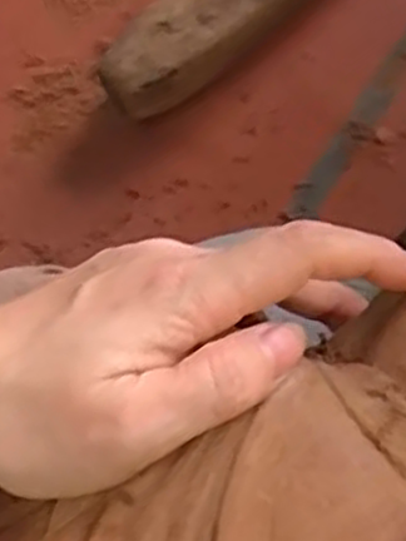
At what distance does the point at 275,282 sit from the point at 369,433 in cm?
5.3

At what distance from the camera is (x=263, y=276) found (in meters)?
0.263

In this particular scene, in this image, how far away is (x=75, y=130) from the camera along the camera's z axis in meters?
0.508

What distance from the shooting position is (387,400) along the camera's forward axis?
0.277 meters

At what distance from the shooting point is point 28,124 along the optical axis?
0.514 meters

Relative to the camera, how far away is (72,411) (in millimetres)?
248

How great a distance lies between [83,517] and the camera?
0.274m

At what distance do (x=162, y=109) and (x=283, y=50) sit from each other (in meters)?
0.080

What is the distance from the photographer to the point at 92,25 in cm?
52.3

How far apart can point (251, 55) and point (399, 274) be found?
10.10 inches

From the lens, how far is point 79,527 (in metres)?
0.273

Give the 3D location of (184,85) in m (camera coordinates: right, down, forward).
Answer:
(-0.010, -0.098, 0.480)

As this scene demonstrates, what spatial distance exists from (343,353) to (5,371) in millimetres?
106

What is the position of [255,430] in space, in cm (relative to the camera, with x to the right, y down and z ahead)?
(1.5, 4.6, 26.9)

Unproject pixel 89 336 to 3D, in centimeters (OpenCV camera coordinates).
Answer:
(-3.2, 1.8, 25.9)

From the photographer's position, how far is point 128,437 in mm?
247

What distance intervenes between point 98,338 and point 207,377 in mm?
33
